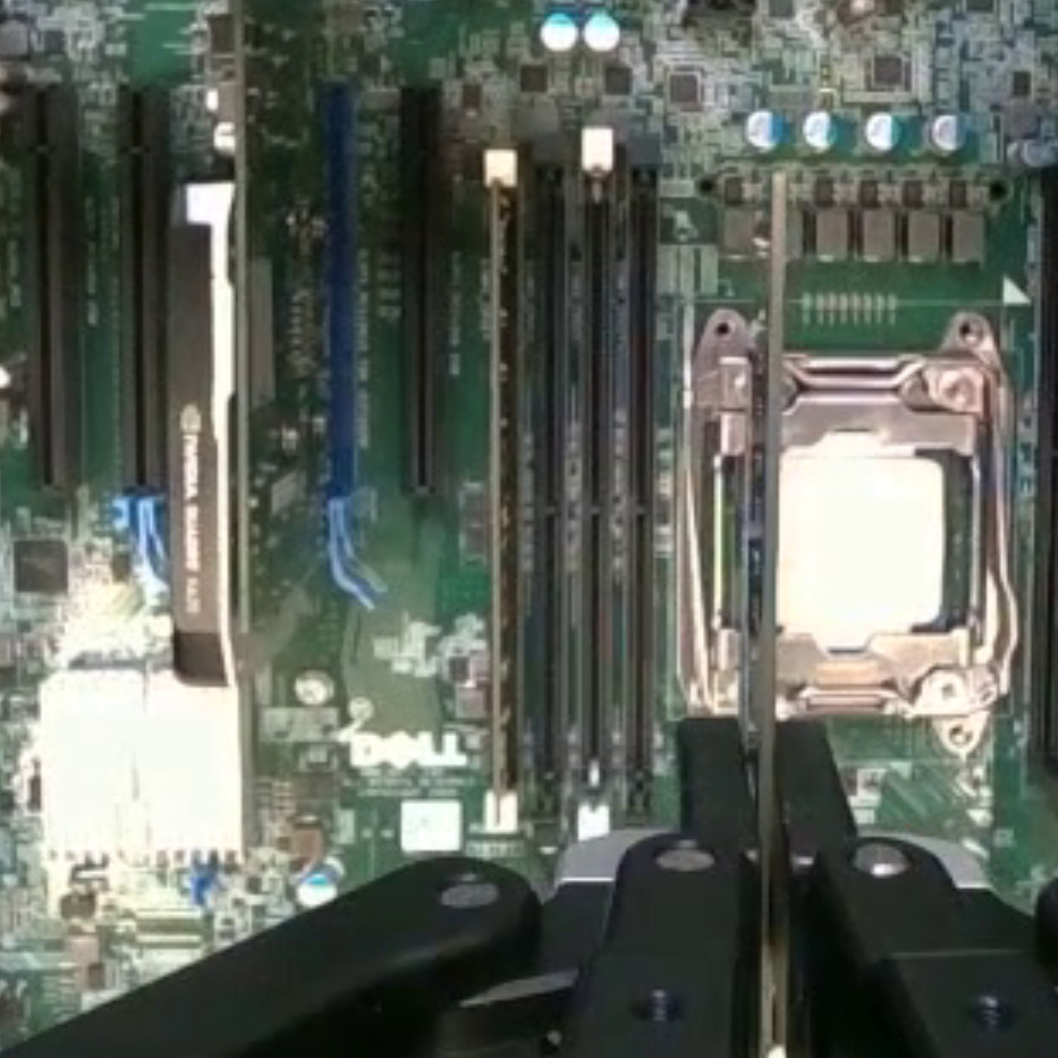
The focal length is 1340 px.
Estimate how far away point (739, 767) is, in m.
0.14
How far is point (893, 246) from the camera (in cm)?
29.9
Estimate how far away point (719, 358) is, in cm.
30.2
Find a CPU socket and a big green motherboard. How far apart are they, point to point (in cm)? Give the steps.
CPU socket: pixel (893, 590), depth ≈ 30.3 cm
Big green motherboard: pixel (324, 284), depth ≈ 28.4 cm
Difference across the image ≈ 14.1 cm
Depth difference = 30.3 − 28.4 = 1.9 cm
Straight-line distance = √(difference across the image² + depth difference²) = √(14.1² + 1.9²) = 14.2 cm
